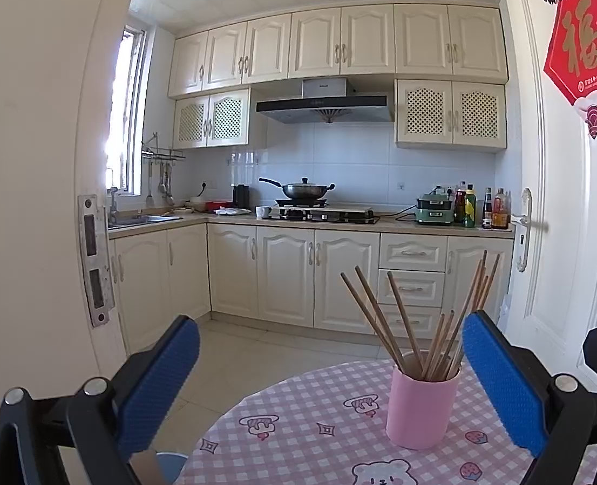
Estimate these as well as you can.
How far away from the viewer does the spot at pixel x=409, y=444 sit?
Close to 13.3 inches.

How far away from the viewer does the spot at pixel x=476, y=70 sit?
Close to 66.1 inches.

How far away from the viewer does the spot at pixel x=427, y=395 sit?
Close to 12.5 inches.

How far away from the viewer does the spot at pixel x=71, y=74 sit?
Close to 9.3 inches.

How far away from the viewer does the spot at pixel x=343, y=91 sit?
Close to 80.1 inches.

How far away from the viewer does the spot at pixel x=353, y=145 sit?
Close to 94.8 inches.

